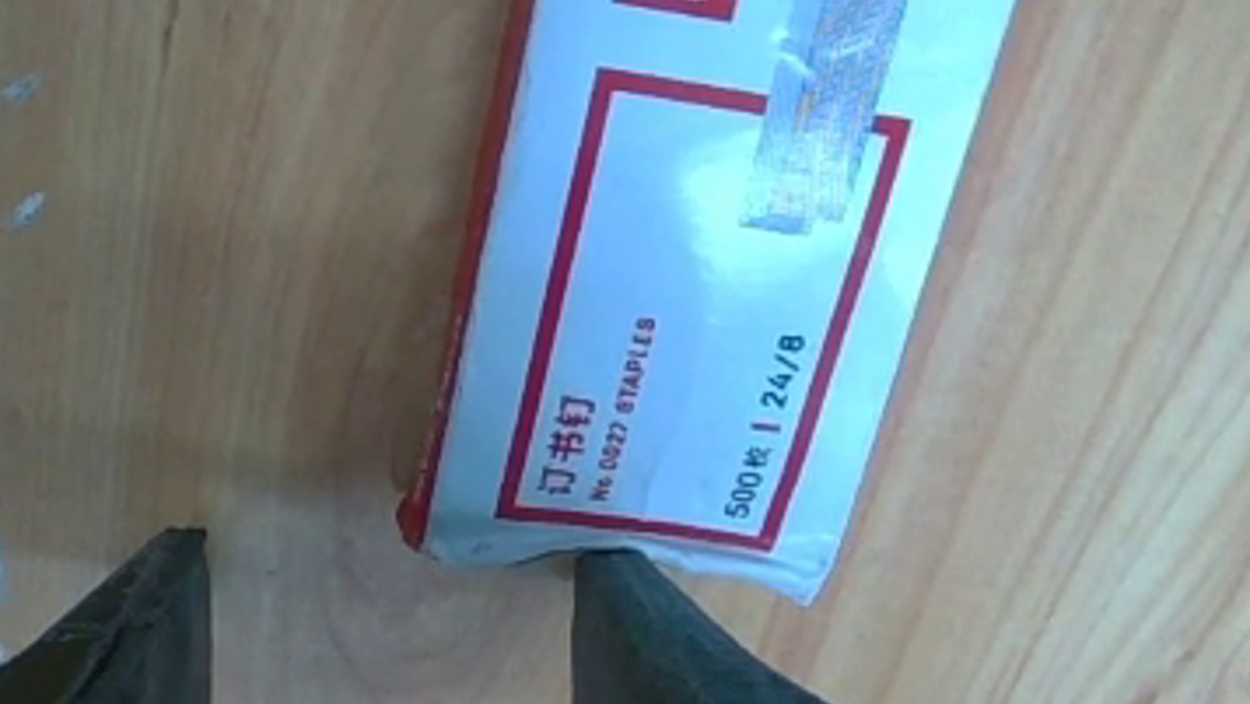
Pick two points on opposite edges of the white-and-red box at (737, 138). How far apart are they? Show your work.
Physical size ≈ 3.9 cm
Edges: (503, 77), (950, 194)
Apparent size = √((950 - 503)² + (194 - 77)²) = 462 px
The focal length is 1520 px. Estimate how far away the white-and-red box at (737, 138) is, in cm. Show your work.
Distance from the camera = focal length × physical size / apparent size = 1520 × 3.9 / 462 = 12.8 cm
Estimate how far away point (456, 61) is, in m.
0.13
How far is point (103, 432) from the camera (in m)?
0.15
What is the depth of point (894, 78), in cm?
12.3
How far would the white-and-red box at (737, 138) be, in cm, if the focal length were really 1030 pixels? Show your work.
Distance from the camera = focal length × physical size / apparent size = 1030 × 3.9 / 462 = 8.7 cm
